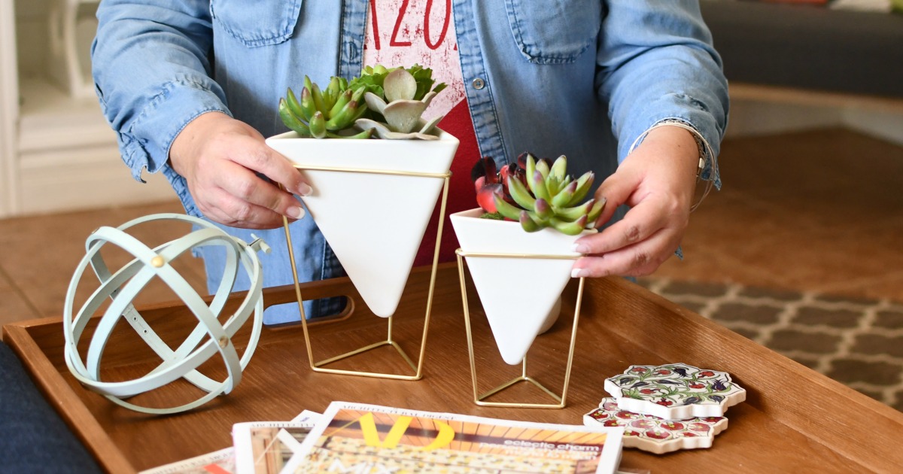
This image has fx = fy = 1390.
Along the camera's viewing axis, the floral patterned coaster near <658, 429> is 1009 mm out.
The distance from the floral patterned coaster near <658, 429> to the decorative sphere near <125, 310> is 415 mm.
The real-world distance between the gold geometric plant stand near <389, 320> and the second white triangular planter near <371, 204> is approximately 138 mm.
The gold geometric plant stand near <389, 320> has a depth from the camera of 1140 mm.
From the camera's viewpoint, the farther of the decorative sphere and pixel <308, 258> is pixel <308, 258>.
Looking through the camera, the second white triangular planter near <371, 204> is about 1038 mm away.
